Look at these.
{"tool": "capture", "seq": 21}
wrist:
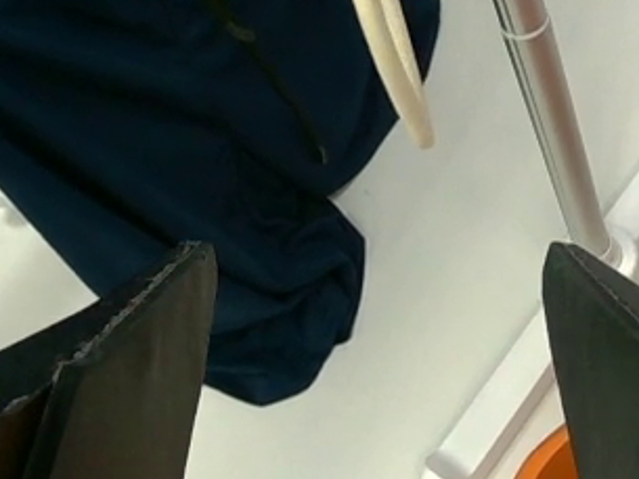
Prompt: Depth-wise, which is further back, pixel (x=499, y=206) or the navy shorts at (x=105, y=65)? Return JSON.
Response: {"estimate": "pixel (x=499, y=206)"}

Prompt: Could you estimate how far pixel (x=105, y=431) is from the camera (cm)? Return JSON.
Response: {"estimate_cm": 9.9}

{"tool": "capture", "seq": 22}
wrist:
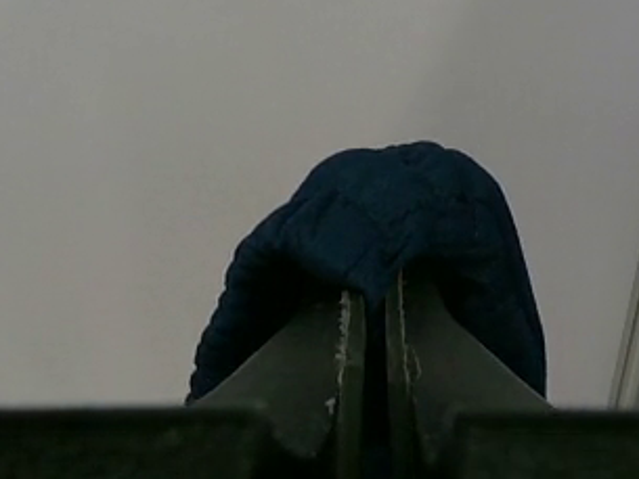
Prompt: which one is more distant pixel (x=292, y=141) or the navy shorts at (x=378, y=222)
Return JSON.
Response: {"estimate": "pixel (x=292, y=141)"}

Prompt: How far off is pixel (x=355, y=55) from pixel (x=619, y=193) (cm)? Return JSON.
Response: {"estimate_cm": 27.5}

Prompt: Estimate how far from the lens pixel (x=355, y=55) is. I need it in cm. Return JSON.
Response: {"estimate_cm": 56.4}

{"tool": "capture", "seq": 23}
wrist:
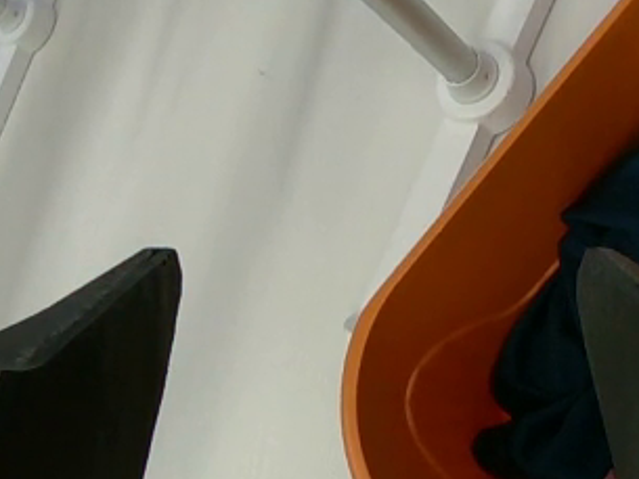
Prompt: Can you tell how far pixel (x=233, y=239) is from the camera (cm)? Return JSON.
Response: {"estimate_cm": 62.0}

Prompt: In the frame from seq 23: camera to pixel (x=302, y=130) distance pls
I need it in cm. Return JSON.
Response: {"estimate_cm": 61.0}

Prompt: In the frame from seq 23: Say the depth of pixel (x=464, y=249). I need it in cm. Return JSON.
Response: {"estimate_cm": 35.7}

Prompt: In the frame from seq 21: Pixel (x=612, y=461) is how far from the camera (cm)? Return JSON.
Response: {"estimate_cm": 10.8}

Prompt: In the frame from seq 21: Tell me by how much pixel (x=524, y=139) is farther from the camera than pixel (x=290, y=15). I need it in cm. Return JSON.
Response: {"estimate_cm": 9.4}

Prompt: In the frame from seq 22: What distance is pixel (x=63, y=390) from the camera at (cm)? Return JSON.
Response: {"estimate_cm": 67.9}

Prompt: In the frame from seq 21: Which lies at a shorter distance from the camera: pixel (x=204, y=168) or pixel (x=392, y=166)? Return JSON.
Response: {"estimate": "pixel (x=204, y=168)"}

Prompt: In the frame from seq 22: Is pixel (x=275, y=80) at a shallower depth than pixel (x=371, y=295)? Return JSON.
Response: {"estimate": false}

